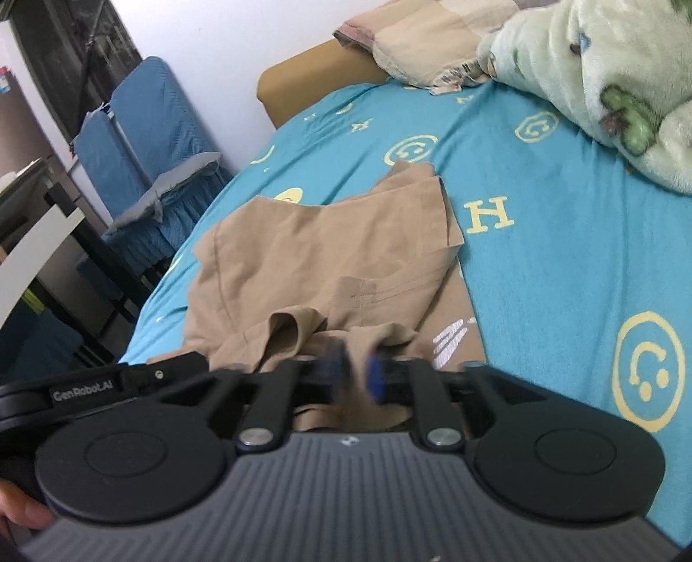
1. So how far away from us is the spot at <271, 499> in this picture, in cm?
4.0 centimeters
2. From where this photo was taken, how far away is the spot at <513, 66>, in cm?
36.5 centimeters
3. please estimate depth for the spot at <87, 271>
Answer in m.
1.088 meters
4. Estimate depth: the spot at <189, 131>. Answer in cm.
107.5 centimeters
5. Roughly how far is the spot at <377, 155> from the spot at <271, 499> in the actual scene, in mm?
431 millimeters
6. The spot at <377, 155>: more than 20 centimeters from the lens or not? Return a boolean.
true
